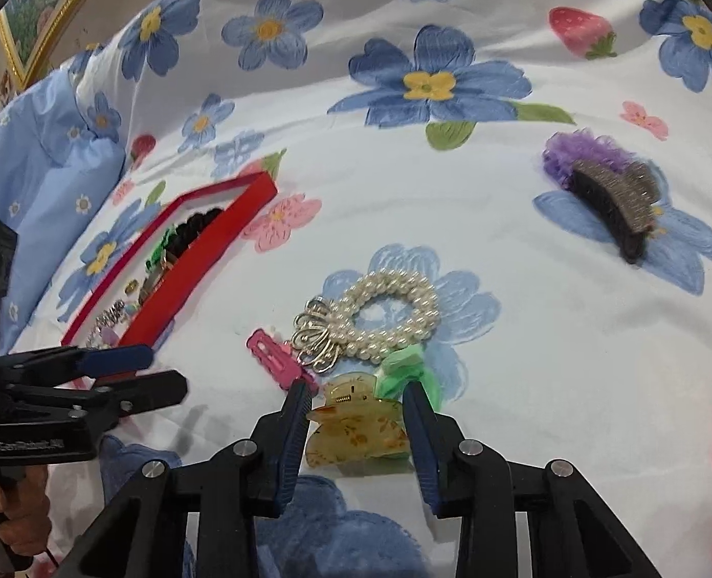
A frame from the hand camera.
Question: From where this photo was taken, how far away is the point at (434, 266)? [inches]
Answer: Roughly 7.3 inches from the viewpoint.

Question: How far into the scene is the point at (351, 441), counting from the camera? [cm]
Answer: Looks like 11.4 centimetres.

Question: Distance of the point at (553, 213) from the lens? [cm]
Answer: It's roughly 18.2 centimetres from the lens.

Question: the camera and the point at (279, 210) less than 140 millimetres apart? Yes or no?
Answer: No

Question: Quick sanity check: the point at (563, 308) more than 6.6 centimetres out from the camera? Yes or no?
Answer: Yes

